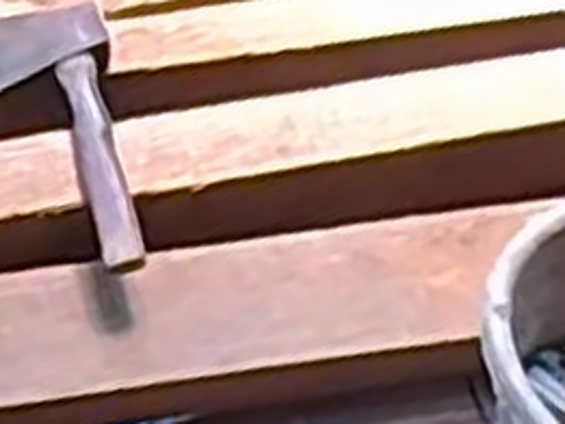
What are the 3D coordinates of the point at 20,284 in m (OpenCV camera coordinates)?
(-0.202, 0.057, 1.187)

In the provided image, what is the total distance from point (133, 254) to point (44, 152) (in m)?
0.124

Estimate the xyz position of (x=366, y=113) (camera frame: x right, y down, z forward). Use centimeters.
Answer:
(7.1, -8.4, 132.7)

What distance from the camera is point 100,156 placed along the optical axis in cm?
122.2

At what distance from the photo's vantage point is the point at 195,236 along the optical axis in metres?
1.294

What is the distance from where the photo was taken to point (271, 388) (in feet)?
4.034

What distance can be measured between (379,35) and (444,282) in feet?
0.794

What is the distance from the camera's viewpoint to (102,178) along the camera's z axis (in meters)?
1.211

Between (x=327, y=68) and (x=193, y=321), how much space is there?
27.8cm

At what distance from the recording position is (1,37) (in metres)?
1.271

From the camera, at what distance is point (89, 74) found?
125.2cm

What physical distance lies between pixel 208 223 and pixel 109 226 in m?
0.146

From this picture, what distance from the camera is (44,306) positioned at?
1.174 metres

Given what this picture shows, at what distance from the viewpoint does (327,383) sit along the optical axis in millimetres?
1246

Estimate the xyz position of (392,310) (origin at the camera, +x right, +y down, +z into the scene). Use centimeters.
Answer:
(8.7, 7.9, 127.3)

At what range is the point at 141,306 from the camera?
3.918 ft
